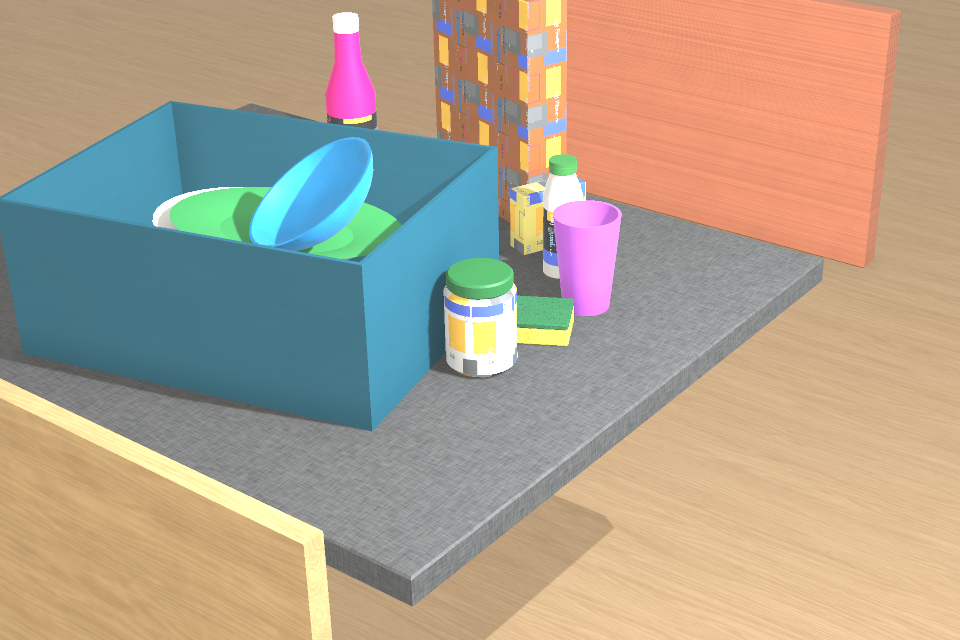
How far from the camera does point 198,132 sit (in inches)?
67.20

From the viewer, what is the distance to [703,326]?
5.144 feet

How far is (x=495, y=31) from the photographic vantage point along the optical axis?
1717 mm

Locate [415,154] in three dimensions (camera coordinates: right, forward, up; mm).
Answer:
(-68, 1602, 174)

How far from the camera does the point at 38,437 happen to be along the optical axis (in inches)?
48.79

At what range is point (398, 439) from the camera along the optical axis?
1.388 metres

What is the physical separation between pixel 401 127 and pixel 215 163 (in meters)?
2.471

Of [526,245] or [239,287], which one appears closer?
[239,287]

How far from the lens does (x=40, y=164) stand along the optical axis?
3.975 m

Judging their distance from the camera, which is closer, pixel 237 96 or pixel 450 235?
pixel 450 235

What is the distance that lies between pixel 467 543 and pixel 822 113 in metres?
2.206

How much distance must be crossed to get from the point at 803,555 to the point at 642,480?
322 millimetres

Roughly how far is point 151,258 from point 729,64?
2159 mm

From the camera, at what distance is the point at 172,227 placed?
1514 millimetres

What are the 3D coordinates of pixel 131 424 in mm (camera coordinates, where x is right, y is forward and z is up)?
(-326, 1421, -98)

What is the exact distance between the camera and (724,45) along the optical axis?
3326 millimetres

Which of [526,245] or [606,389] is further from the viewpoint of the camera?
[526,245]
